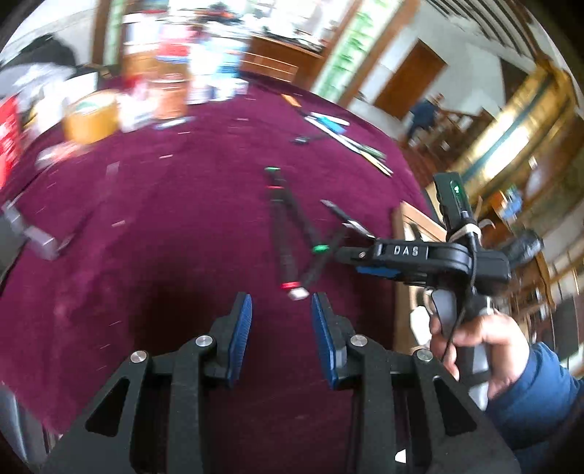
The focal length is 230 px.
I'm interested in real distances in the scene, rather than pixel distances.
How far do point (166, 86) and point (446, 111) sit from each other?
3519 mm

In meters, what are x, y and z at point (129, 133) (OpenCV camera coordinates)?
(-0.247, -0.174, 0.276)

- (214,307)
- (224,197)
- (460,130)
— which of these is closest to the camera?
(214,307)

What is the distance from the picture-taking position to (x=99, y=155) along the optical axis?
0.772 ft

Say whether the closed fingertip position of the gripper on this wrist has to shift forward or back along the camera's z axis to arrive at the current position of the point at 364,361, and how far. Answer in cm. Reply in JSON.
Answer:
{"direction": "back", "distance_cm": 6.5}

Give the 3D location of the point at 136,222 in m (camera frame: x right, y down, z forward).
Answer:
(-0.161, -0.019, 0.215)

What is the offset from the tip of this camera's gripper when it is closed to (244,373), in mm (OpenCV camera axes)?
(-33, 91, 52)

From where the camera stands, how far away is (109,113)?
0.235 meters

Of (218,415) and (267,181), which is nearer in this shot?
(218,415)

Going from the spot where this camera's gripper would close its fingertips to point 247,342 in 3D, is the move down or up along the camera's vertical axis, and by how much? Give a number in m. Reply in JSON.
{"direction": "down", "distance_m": 0.064}

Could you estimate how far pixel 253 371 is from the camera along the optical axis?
0.612 ft

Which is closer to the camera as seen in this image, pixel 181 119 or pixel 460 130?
pixel 181 119

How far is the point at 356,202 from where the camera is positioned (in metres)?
0.389

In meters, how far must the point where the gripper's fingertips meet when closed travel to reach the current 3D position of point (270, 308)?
0.106

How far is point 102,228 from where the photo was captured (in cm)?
19.3

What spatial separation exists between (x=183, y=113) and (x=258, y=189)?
8.57 inches

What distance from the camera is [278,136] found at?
0.408 metres

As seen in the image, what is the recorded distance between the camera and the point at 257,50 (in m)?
0.847

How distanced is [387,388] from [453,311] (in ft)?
0.474

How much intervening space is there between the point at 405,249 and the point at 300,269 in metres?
0.138

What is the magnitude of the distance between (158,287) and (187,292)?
0.099 feet

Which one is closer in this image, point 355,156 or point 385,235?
point 385,235

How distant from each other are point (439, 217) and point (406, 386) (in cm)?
235.4

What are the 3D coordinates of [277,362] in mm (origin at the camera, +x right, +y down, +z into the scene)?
(-3, 122, 200)

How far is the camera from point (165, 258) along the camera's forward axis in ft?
0.693

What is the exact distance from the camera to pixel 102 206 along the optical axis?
0.672ft

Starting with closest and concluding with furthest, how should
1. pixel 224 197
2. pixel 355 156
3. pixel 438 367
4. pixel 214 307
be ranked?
pixel 438 367, pixel 214 307, pixel 224 197, pixel 355 156
